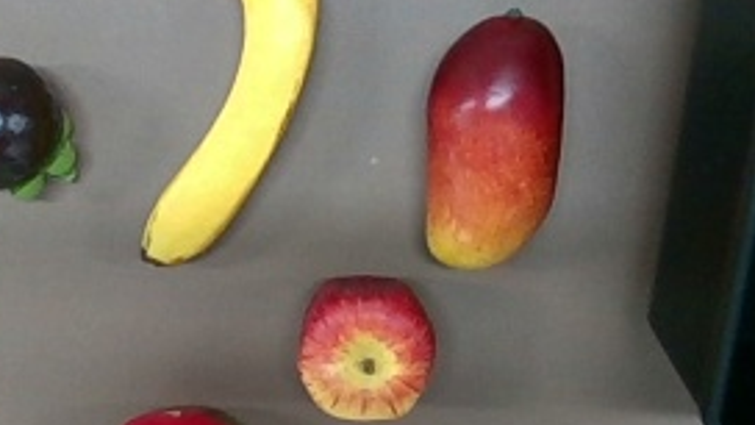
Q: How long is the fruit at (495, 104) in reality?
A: Approximately 112 millimetres.
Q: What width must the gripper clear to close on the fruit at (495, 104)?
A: It's about 59 millimetres across.
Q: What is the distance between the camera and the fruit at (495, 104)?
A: Approximately 476 millimetres.
